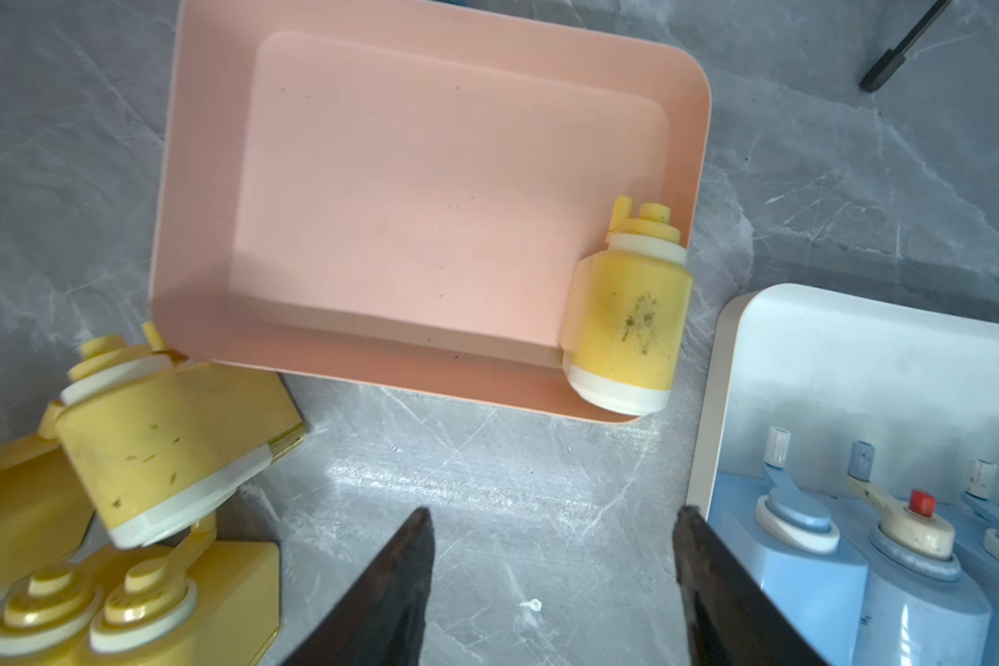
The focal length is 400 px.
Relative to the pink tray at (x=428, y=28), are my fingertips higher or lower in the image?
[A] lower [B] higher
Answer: [A]
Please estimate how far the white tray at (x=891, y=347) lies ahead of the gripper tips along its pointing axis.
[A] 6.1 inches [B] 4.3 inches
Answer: [A]
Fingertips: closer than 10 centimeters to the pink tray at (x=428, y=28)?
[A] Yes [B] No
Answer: [B]
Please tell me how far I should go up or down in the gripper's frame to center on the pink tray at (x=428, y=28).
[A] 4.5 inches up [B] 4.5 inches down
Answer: [A]
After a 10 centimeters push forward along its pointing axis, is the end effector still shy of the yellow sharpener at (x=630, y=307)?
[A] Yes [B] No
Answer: [B]
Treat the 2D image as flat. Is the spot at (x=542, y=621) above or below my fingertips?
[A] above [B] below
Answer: [B]
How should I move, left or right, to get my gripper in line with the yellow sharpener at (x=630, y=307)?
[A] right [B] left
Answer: [A]
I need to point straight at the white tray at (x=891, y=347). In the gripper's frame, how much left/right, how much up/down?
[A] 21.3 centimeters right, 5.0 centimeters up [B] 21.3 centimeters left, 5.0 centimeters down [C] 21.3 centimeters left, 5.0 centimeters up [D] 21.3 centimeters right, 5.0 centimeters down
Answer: [D]
